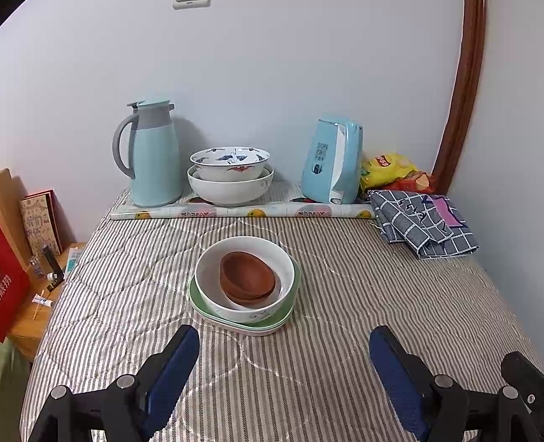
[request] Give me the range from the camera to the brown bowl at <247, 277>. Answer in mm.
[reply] 322
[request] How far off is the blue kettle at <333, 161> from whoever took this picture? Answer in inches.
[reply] 21.9
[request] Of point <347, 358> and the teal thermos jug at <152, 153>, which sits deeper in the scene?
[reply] teal thermos jug at <152, 153>
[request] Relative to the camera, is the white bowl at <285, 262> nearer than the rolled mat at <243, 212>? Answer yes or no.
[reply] yes
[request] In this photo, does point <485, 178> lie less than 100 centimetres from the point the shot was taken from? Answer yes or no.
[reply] yes
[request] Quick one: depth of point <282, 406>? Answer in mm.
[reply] 228
